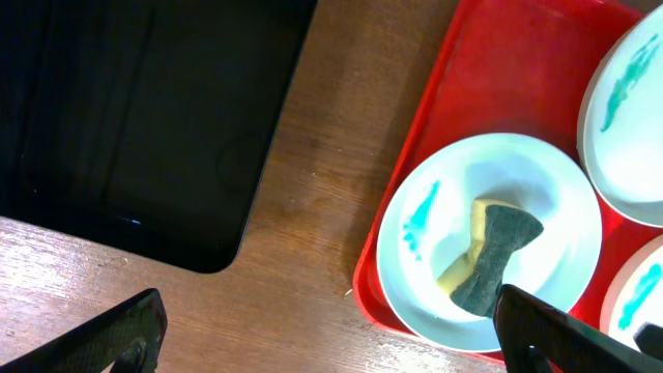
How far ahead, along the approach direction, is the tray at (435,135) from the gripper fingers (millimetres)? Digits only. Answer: 193
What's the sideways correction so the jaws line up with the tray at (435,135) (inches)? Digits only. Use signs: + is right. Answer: 3.3
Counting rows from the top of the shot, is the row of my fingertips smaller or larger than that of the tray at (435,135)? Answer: larger
